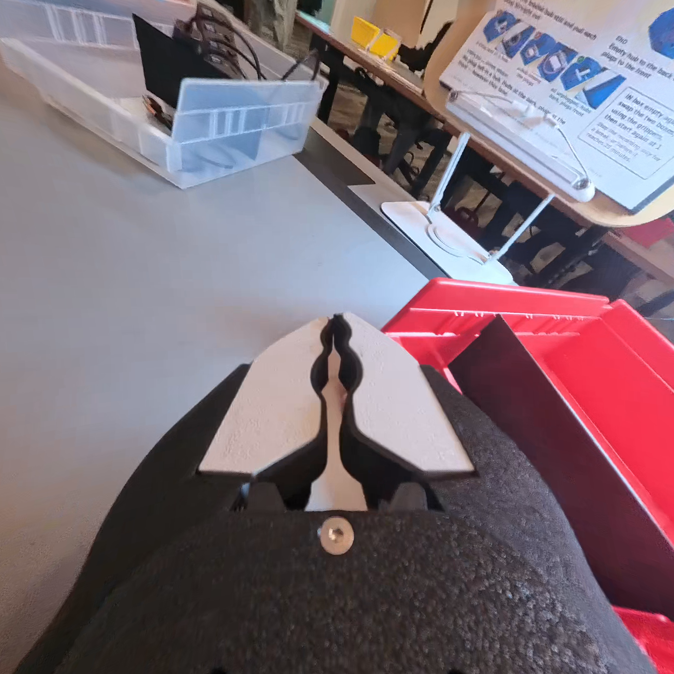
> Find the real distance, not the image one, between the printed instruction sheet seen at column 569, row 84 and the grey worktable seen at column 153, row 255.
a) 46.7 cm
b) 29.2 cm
a
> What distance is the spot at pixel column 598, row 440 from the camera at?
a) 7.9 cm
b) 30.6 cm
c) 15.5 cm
b
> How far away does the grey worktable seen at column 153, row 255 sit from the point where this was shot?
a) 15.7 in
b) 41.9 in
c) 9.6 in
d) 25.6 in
c
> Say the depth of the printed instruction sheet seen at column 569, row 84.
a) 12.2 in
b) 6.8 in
a
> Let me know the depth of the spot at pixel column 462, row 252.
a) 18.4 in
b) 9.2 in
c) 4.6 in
a
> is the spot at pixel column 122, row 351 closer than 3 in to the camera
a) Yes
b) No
b
